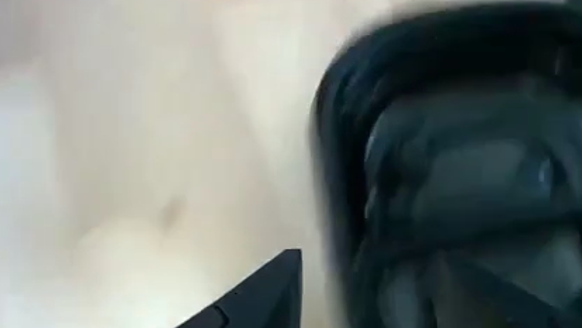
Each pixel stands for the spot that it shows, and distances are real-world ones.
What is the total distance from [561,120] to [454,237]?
0.079 metres

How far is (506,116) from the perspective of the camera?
19.2cm

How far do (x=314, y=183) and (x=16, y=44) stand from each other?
0.182 meters

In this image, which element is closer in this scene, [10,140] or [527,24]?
[527,24]

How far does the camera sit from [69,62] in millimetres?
255

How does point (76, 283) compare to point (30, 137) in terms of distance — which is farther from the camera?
point (30, 137)

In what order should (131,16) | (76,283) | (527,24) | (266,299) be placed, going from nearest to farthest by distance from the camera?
(266,299) < (527,24) < (76,283) < (131,16)

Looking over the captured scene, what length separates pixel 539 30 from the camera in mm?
182

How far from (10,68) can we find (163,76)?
0.085 m

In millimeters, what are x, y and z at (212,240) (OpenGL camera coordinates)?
(-36, -36, -213)

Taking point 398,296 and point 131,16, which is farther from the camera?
point 131,16

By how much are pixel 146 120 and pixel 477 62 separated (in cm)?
16.1

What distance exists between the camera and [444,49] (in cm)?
18.7

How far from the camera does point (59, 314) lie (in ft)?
0.687

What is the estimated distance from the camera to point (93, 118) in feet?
0.792

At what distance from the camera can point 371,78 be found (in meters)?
0.185

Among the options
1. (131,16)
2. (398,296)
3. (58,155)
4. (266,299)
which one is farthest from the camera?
(131,16)

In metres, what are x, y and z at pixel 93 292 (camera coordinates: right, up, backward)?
(-0.090, -0.059, -0.211)

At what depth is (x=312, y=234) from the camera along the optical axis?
20.9 centimetres

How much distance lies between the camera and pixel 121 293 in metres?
0.210

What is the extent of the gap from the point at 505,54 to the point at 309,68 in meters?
0.094

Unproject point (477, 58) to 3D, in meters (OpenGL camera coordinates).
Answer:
(0.080, 0.045, -0.191)

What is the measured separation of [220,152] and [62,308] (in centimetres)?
10.1
